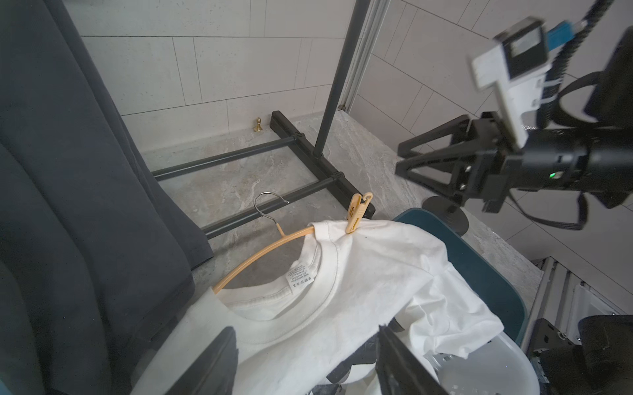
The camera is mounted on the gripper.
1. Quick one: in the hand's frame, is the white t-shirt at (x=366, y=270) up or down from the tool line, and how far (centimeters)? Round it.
Down 11 cm
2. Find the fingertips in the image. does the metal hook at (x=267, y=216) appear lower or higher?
Higher
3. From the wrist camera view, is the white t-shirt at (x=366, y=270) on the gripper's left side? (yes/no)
No
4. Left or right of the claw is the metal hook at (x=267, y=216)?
Left
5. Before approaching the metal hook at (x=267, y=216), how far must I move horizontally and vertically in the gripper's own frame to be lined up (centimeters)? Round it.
Left 8 cm; down 12 cm
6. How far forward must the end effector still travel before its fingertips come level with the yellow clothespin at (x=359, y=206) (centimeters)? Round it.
Around 21 cm
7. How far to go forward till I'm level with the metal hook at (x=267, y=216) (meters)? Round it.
Around 0.31 m
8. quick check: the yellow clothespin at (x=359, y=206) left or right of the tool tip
Right
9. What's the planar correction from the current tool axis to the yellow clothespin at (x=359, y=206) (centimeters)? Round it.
Right 7 cm; down 5 cm
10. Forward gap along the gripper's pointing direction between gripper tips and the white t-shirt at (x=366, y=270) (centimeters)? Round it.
Around 16 cm
